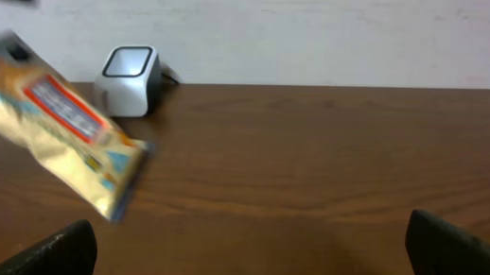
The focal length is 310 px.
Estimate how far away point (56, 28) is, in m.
0.578
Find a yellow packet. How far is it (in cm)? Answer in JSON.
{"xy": [11, 93], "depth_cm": 29.0}
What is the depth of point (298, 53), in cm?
56.1
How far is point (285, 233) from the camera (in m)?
0.295
